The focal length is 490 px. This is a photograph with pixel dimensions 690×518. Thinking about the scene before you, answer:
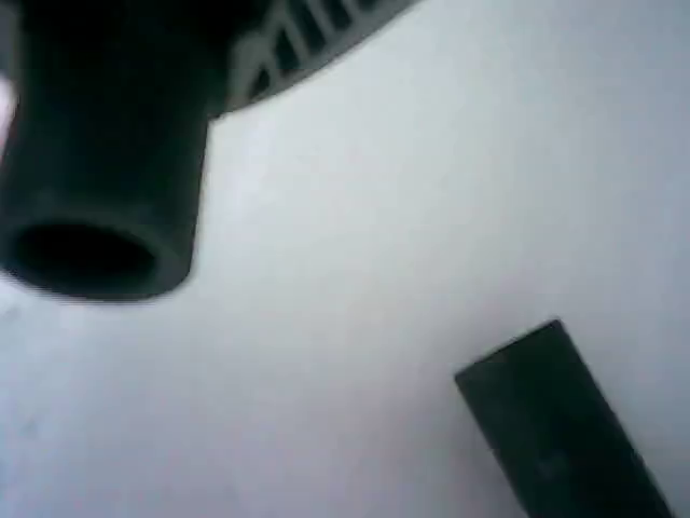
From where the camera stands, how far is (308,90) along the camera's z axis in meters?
0.176

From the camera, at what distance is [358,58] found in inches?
6.87

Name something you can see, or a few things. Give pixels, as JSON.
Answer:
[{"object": "black tubular sleeve", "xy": [102, 162]}]
